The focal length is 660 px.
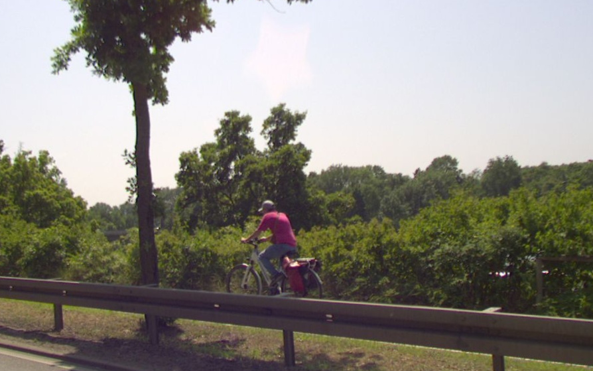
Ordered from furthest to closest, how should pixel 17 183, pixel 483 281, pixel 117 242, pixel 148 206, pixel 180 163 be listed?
pixel 17 183
pixel 180 163
pixel 117 242
pixel 483 281
pixel 148 206

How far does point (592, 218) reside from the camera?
8.88 m

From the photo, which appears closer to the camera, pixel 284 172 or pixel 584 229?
pixel 584 229

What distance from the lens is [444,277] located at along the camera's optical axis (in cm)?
1033

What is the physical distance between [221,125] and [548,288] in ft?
41.3

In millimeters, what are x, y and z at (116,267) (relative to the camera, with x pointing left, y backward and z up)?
(4027, -14340, -1780)

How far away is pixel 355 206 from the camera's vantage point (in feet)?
64.6

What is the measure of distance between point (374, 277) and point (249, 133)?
11.8m

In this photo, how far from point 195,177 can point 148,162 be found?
11.3 metres

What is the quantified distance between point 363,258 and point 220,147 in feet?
36.8

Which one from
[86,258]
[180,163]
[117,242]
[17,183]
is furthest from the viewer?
[17,183]

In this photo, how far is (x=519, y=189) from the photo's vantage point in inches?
366

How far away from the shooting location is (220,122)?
21.0m

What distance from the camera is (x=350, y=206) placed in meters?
19.6

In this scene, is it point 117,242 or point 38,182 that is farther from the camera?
point 38,182

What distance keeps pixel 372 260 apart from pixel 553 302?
2642 mm

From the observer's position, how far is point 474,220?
10.1 m

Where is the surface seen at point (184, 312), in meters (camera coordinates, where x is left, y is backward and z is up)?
(1.15, -6.63, -1.26)

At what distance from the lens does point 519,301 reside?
9104mm

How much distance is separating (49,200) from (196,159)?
626 cm

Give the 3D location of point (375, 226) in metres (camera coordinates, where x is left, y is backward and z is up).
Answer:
(-1.38, -12.09, -0.73)

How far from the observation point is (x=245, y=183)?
21120 mm

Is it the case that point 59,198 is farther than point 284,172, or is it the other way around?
point 59,198
